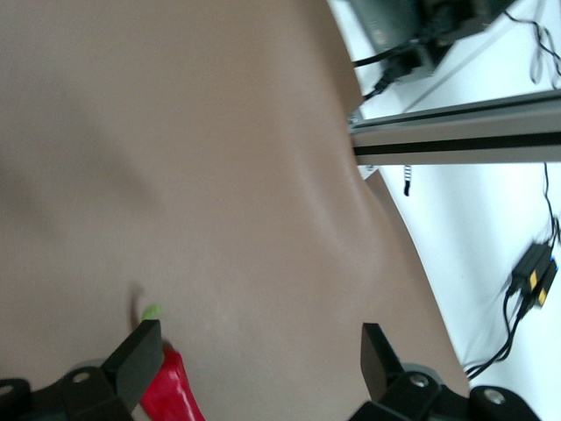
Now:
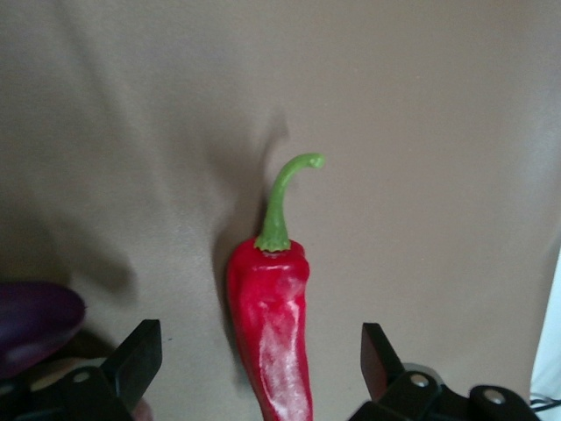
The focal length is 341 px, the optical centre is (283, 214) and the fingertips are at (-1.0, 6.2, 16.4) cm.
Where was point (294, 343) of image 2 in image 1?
[192, 414]
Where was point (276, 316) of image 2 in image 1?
[169, 403]
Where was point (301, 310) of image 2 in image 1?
[186, 392]
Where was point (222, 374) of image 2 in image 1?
out of view
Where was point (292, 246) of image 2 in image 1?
[166, 356]
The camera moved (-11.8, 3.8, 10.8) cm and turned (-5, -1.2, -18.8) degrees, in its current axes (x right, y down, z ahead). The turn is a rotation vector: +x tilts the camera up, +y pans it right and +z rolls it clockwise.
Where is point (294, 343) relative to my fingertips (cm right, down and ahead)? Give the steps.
In image 1: (192, 414)
Lens distortion: small
Without the rotation = (192, 414) rotated by (5, 1.2, 18.8) degrees = (151, 339)
Parallax in x = 151 − 294 = -143 px
Pixels from centre = 151 − 283 = -132 px
Depth = (focal length × move right − pixels from centre × move ahead) ÷ parallax = (341 × (-11.8) − (-132) × 10.8) ÷ (-143) = (-4023.8 − (-1425.6)) ÷ (-143) = -2598.2 ÷ (-143) = 18.2 cm
Right of the camera = (x − centre x) × depth ÷ focal length = (294 − 283) × 18.2 ÷ 341 = 0.6 cm
Down from the camera = (y − centre y) × depth ÷ focal length = (343 − 214) × 18.2 ÷ 341 = 6.9 cm
Offset = (right, down, depth) − fingertips = (0.6, 6.9, 18.2) − (-1.0, 6.2, 16.4) = (1.6, 0.7, 1.8) cm
If I closed now, would that point be between the fingertips? no
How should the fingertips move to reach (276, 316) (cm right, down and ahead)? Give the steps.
In image 1: (169, 403)
Lens distortion: small
Without the rotation = (169, 403) rotated by (5, 1.2, 18.8) degrees = (133, 322)
Parallax in x = 133 − 276 = -143 px
Pixels from centre = 133 − 283 = -150 px
Depth = (focal length × move right − pixels from centre × move ahead) ÷ parallax = (341 × (-11.8) − (-150) × 10.8) ÷ (-143) = (-4023.8 − (-1620)) ÷ (-143) = -2403.8 ÷ (-143) = 16.8 cm
Right of the camera = (x − centre x) × depth ÷ focal length = (276 − 283) × 16.8 ÷ 341 = -0.3 cm
Down from the camera = (y − centre y) × depth ÷ focal length = (316 − 214) × 16.8 ÷ 341 = 5.0 cm
Offset = (right, down, depth) − fingertips = (-0.3, 5.0, 16.8) − (-1.0, 6.2, 16.4) = (0.7, -1.2, 0.4) cm
If I closed now, would that point be between the fingertips? maybe
